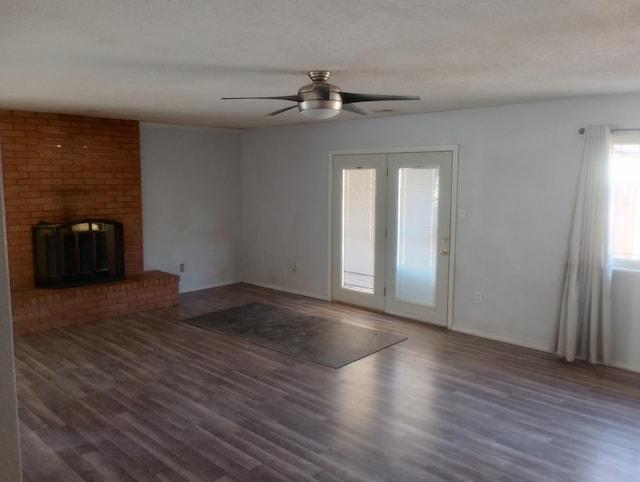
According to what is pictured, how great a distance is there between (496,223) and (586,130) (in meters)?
1.17

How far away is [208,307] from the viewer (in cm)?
627

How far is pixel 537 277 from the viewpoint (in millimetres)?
4789

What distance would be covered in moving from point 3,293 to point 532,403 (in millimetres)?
3612

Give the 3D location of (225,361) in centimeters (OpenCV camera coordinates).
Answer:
(-84, 107, 446)

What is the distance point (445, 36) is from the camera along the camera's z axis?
2.44 meters

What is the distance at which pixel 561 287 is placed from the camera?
4.58m

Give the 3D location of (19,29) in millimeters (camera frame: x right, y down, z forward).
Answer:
(-1408, -991, 2352)

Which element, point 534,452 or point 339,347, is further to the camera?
point 339,347

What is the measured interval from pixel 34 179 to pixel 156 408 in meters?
3.40

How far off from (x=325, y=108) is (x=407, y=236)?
2838 millimetres

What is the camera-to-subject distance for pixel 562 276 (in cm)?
460

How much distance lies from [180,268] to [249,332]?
2.24m

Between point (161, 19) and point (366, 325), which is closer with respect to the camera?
point (161, 19)

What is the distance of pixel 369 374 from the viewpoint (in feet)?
13.7

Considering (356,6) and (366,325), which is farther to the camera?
(366,325)

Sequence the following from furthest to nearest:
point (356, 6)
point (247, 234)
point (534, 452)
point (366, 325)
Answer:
point (247, 234), point (366, 325), point (534, 452), point (356, 6)

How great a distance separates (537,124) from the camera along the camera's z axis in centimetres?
466

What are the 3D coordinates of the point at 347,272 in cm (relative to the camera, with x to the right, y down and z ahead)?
(35, 40, 644)

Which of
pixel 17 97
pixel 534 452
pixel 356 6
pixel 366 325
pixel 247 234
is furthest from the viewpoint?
pixel 247 234

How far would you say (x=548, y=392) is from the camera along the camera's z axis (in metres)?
3.86

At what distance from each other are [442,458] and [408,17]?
238 cm

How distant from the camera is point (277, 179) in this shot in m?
7.17
